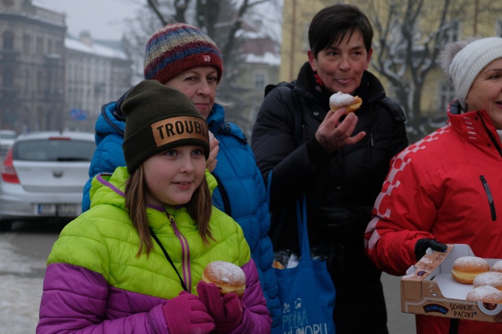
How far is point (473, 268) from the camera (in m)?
2.53
